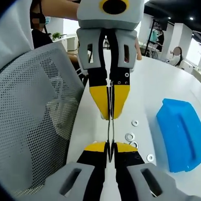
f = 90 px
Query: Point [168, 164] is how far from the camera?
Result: Approx. 4.0 inches
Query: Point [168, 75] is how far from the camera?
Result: Approx. 15.7 inches
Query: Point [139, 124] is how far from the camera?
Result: Approx. 7.0 inches
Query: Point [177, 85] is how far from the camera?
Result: Approx. 12.9 inches
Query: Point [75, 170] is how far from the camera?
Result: Approx. 1.9 inches
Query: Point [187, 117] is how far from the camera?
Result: Approx. 6.3 inches
